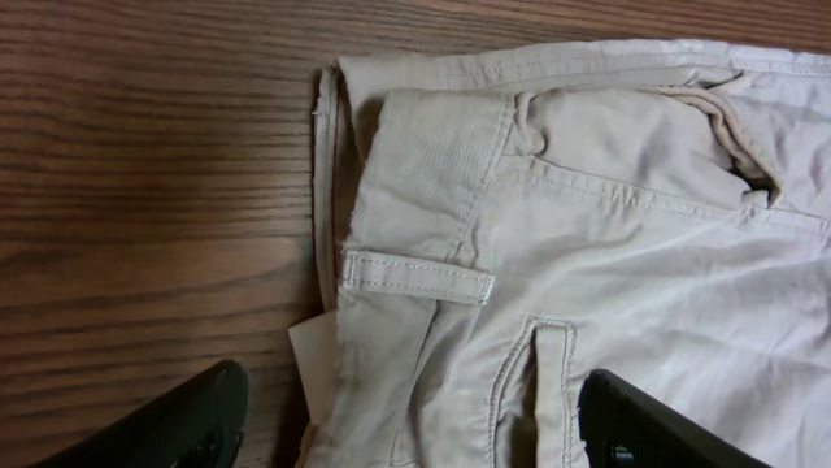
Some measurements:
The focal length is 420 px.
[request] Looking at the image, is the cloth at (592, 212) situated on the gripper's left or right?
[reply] right
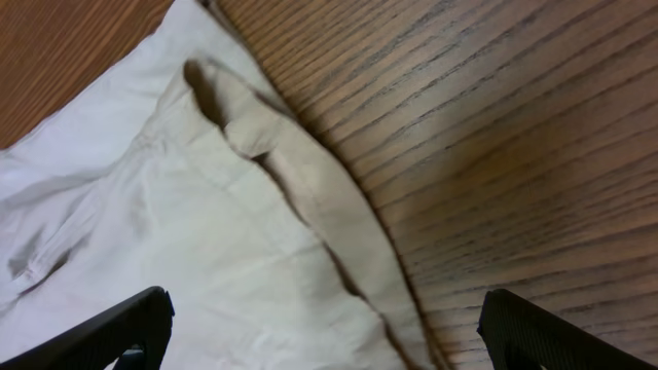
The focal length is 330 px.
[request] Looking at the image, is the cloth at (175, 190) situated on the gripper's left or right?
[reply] left
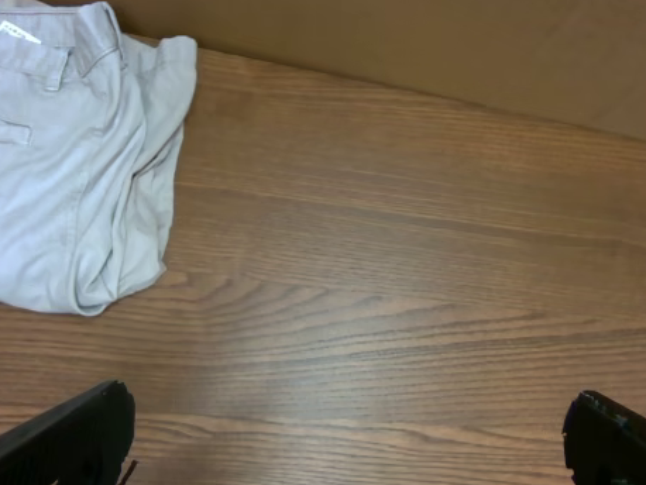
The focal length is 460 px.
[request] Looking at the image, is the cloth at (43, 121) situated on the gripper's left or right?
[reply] left
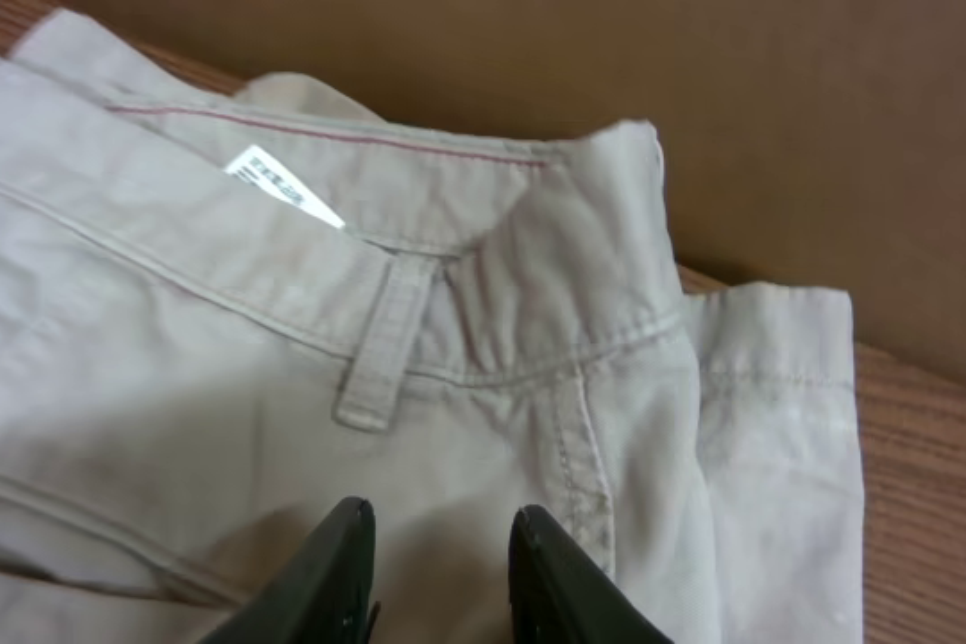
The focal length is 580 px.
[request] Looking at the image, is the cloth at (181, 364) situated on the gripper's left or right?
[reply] left
